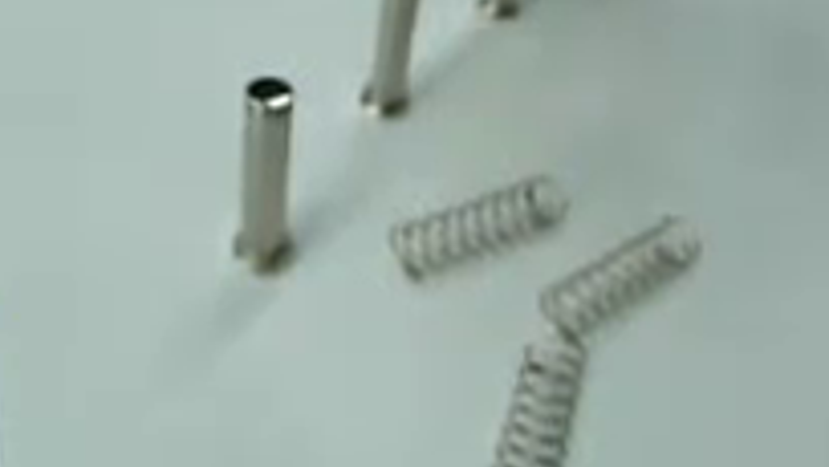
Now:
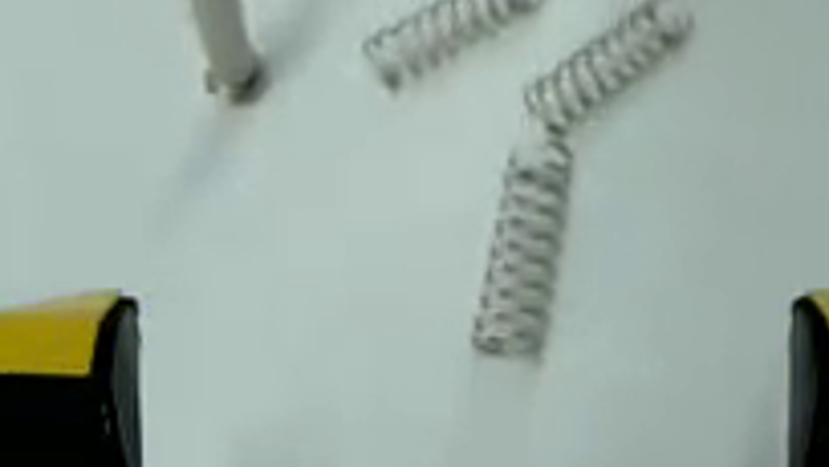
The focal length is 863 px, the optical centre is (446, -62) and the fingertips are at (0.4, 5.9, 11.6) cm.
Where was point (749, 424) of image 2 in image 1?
out of view
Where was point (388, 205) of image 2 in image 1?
[404, 383]
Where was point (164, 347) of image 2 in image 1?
out of view
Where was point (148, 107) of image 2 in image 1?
[173, 258]
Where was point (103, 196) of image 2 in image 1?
[122, 327]
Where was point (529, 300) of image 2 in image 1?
out of view
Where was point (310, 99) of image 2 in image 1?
[334, 277]
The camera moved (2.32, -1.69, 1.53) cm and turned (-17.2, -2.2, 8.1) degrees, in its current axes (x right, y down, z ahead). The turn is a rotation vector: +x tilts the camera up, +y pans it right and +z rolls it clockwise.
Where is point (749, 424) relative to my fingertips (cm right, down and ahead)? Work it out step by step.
Match in image 1: out of view, so can't triangulate
Depth ~ 16.2 cm
Right of the camera ~ 6.8 cm
Down from the camera ~ 10.9 cm
Offset = (right, down, depth) - fingertips = (6.8, 10.9, 16.2) - (0.4, 5.9, 11.6) = (6.4, 5.0, 4.6) cm
Between the fingers? no
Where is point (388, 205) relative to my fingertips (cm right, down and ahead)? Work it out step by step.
Match in image 1: (404, 383)
Lens distortion: too large to triangulate
Depth ~ 20.2 cm
Right of the camera ~ -1.4 cm
Down from the camera ~ 6.5 cm
Offset = (right, down, depth) - fingertips = (-1.4, 6.5, 20.2) - (0.4, 5.9, 11.6) = (-1.8, 0.6, 8.6) cm
Between the fingers? no
